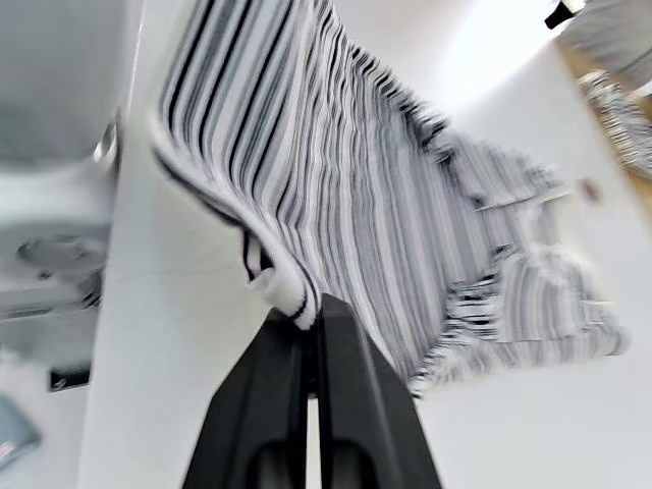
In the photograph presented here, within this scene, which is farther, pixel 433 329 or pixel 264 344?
pixel 433 329

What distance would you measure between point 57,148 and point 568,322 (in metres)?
0.413

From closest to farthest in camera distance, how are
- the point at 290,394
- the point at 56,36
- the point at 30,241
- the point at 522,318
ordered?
the point at 290,394 < the point at 56,36 < the point at 30,241 < the point at 522,318

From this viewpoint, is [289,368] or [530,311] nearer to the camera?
[289,368]

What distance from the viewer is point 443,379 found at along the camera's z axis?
22.5cm

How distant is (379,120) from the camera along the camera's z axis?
0.903 feet

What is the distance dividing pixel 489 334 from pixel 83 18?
30.7cm

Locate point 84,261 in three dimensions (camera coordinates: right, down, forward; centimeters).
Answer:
(-17.9, -0.5, 23.1)

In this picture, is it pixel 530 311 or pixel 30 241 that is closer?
pixel 30 241

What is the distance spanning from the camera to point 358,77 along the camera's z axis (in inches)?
10.84

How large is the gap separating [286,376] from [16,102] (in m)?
0.166

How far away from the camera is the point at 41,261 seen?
213 millimetres

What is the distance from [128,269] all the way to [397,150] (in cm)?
22.8

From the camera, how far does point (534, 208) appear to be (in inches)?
13.77

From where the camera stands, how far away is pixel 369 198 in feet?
0.780

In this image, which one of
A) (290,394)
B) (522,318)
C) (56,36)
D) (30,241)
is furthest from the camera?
(522,318)

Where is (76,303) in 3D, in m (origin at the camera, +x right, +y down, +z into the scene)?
(-0.231, 0.033, 0.289)

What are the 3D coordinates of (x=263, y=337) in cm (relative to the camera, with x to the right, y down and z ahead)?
(-1.4, 1.6, 7.1)

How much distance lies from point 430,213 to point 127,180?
0.225m

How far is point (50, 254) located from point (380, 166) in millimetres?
250

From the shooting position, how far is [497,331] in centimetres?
25.7

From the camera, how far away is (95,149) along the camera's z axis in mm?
172

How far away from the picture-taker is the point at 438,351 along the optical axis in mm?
229
